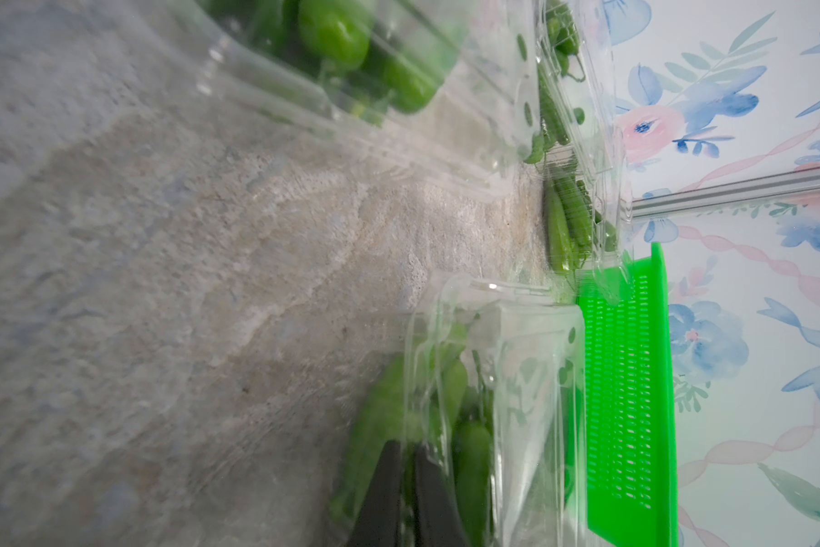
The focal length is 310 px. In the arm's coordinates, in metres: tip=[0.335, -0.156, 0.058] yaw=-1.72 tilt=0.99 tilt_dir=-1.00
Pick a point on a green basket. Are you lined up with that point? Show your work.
Green basket: at (628, 361)
Where the gripper would land, going straight down: (325, 420)
Gap right in the picture ≈ 0.370 m
Gap up in the picture ≈ -0.013 m (measured parallel to the ground, though from here the point appears above the landing spot)
Picture right, in the arm's axes = (cos(yaw), sin(yaw)) = (cos(-1.72), sin(-1.72)) = (-0.149, -0.989)
Picture up, in the arm's axes = (-sin(yaw), cos(yaw)) = (0.989, -0.149)
Move = gap right · picture right + gap up · picture up = 0.370 · (-0.149, -0.989) + (-0.013) · (0.989, -0.149) = (-0.068, -0.364) m
New position = tip + move = (0.335, -0.156) + (-0.068, -0.364) = (0.267, -0.520) m
Length of the move = √((-0.068)² + (-0.364)²) = 0.370 m
Lined up (within 0.02 m)? 0.370 ≥ 0.02, so no
